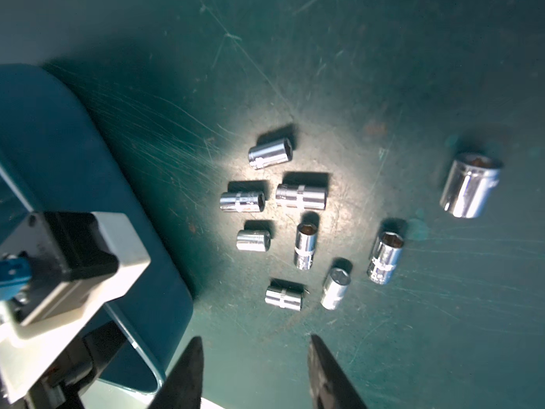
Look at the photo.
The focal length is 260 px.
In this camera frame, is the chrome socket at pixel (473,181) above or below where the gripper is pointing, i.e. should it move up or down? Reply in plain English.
The gripper should go up.
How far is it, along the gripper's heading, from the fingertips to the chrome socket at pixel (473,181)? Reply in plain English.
Around 34 mm forward.
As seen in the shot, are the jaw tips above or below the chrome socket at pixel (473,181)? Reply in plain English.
The jaw tips appear below the chrome socket at pixel (473,181) in the shot.
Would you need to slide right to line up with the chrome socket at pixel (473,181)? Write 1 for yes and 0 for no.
1
